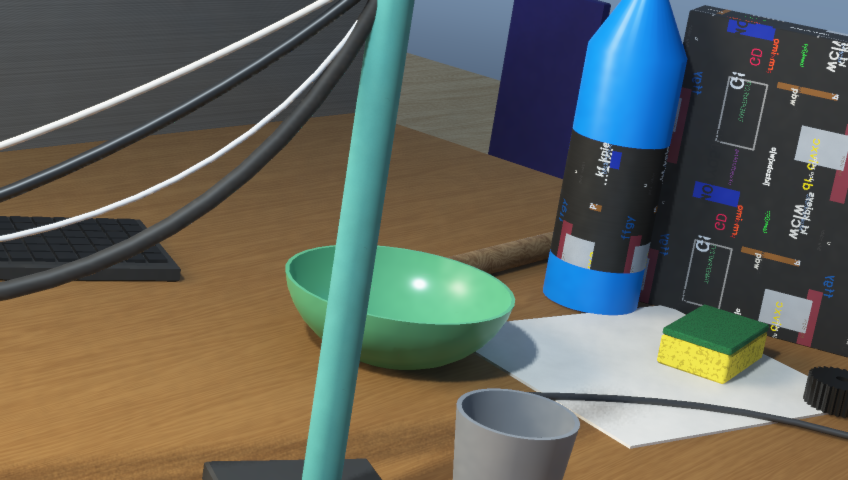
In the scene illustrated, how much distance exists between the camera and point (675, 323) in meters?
1.392

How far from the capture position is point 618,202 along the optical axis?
4.776 ft

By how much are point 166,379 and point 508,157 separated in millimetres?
3263

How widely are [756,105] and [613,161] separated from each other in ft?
0.458

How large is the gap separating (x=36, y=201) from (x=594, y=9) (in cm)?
280.4

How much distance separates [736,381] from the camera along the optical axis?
4.504 ft

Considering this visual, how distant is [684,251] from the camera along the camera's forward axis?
1.520 meters

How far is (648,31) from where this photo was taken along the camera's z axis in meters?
1.425

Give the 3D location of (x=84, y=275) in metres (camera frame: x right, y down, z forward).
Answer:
(-0.185, 0.019, 0.903)

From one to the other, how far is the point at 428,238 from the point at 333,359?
67.7cm

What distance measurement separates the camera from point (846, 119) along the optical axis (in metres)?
1.440

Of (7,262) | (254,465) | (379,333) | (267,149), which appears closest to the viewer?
(267,149)

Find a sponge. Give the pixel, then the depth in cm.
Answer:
(712, 343), 135.7 cm

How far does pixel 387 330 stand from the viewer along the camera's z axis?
4.018 ft

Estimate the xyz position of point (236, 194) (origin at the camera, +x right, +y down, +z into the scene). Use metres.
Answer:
(-0.190, -0.046, 1.684)

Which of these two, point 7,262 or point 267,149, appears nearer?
point 267,149

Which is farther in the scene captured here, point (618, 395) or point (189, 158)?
point (189, 158)

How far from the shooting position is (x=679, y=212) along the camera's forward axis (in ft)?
4.967
